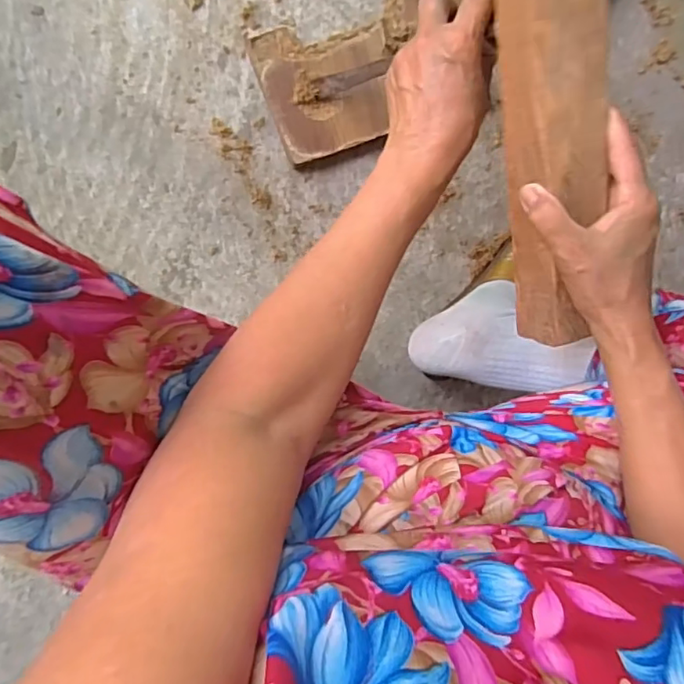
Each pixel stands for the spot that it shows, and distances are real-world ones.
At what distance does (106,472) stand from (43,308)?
7.9 cm

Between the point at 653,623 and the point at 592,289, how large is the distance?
19.5 cm

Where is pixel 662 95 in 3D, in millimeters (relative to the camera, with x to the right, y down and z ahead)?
(349, -270, 595)

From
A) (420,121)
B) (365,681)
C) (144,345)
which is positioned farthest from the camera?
(420,121)

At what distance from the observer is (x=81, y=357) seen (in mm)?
249

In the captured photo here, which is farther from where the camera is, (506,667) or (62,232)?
(62,232)

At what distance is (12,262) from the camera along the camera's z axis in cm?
22.4

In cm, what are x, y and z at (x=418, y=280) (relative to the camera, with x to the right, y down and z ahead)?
(8.5, -7.0, 61.9)

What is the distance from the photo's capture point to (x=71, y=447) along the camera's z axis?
9.78 inches

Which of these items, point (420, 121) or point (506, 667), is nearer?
point (506, 667)

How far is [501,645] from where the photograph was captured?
23.1cm

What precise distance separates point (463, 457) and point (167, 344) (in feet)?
0.597

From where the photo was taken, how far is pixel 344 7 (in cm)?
52.8

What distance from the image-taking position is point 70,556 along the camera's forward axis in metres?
0.278

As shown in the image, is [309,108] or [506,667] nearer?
[506,667]

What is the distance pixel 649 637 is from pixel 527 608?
0.153 ft

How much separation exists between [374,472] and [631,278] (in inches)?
7.82

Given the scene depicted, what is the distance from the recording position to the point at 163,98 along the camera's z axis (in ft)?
1.736

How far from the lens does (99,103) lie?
20.55 inches

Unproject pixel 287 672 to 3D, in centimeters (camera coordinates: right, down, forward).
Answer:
(-1.7, 10.6, 19.4)

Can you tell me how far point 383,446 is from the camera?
35.6 cm

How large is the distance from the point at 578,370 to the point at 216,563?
355mm

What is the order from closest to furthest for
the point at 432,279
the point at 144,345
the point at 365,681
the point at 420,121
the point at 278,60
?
the point at 365,681 < the point at 144,345 < the point at 420,121 < the point at 278,60 < the point at 432,279
